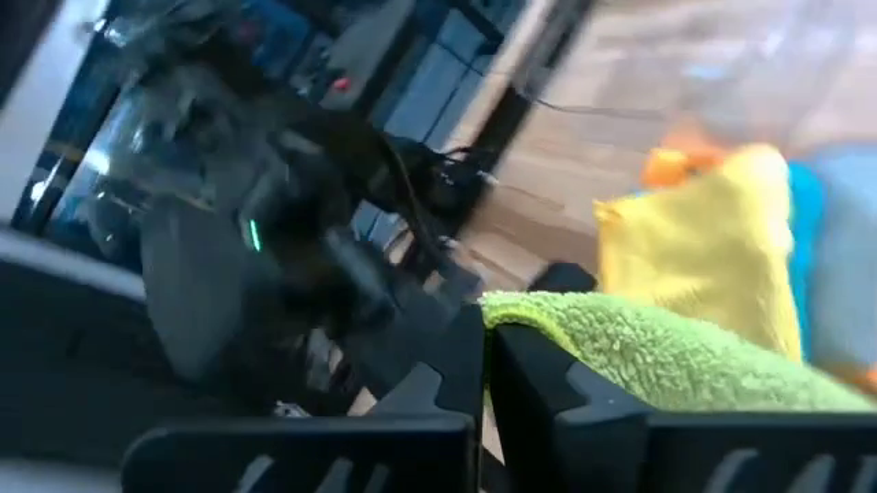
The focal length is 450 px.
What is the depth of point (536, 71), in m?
0.673
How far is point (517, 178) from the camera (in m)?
0.599
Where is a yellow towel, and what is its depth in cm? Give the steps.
Pixel: (695, 238)
Edge pixels: (600, 266), (789, 252)
Size in the image = √((789 - 600)² + (266 - 252)²) = 190 px
Physical size ≈ 13.7 cm
Depth = focal length × physical size / size in the image = 450 × 13.7 / 190 = 32.4 cm
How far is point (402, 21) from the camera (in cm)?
89.7
